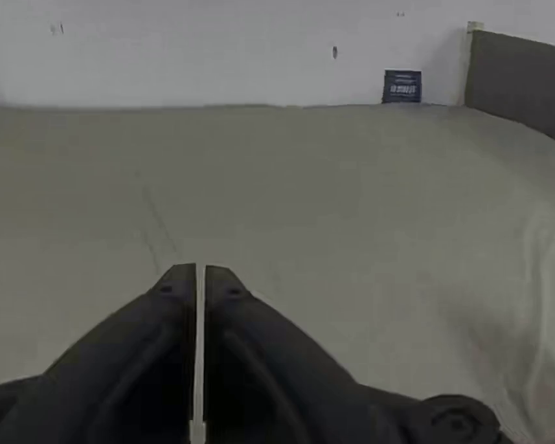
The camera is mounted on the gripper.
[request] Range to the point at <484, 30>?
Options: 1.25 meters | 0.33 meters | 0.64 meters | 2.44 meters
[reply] 1.25 meters
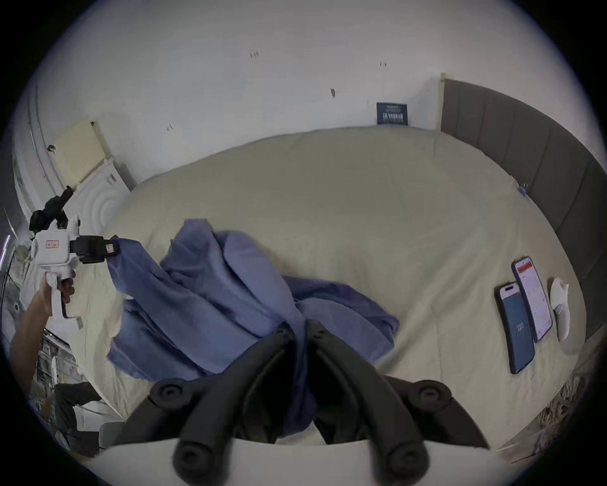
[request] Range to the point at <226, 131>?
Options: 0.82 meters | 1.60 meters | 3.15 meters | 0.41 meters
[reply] 0.82 meters
